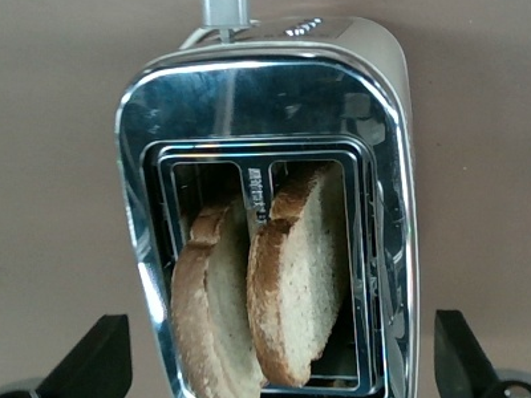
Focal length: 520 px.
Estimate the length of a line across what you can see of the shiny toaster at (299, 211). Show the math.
Actual span ≈ 15.3 cm
Edges: (127, 218), (415, 207)
Span in pixels = √((415 - 127)² + (218 - 207)²) = 288 px
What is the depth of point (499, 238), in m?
0.44
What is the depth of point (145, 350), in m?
0.54
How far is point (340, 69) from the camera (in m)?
0.23
